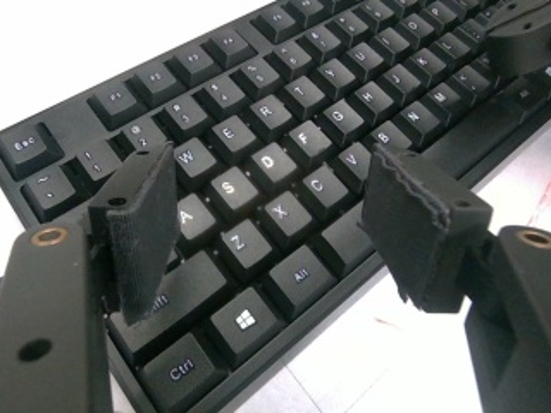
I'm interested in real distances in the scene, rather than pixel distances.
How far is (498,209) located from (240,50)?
13.4 cm

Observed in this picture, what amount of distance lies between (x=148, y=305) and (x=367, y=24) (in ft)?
0.538

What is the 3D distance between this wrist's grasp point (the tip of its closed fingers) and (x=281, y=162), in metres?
0.037

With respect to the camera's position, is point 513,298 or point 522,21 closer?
point 513,298

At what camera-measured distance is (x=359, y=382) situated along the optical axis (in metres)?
0.131

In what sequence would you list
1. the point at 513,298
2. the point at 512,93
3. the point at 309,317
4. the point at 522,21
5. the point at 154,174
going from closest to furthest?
the point at 513,298 → the point at 154,174 → the point at 309,317 → the point at 522,21 → the point at 512,93

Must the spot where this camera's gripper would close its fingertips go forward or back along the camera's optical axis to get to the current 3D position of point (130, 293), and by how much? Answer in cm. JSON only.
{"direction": "back", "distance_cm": 2.9}

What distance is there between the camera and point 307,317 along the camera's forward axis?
12.5 centimetres

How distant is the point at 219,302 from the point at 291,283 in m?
0.025

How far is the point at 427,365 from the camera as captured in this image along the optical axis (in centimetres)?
13.7

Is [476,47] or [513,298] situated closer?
[513,298]

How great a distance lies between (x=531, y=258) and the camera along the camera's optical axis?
0.070 m

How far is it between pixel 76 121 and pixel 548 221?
0.671 feet

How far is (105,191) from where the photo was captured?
79 millimetres

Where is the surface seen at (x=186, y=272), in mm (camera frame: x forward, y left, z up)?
(120, 29, -22)

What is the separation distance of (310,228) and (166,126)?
6.9cm

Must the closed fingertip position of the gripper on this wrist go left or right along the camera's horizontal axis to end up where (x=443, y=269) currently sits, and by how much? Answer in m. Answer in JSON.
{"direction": "right", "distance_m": 0.039}

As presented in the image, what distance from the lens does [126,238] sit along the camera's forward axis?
0.244 ft

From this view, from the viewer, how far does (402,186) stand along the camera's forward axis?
93 mm

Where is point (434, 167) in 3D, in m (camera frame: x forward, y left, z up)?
(0.097, -0.040, 0.010)

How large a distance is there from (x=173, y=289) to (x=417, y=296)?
0.234ft

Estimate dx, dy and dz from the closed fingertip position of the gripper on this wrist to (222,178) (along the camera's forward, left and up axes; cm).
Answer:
(2.8, 1.6, 0.6)

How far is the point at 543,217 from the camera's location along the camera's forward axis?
174mm

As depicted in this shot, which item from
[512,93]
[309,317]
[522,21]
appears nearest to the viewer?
[309,317]

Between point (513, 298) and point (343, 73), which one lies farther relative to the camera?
point (343, 73)

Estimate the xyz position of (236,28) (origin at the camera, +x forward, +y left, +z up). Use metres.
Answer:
(0.174, 0.018, 0.084)

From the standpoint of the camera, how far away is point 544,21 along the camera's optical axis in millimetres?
146
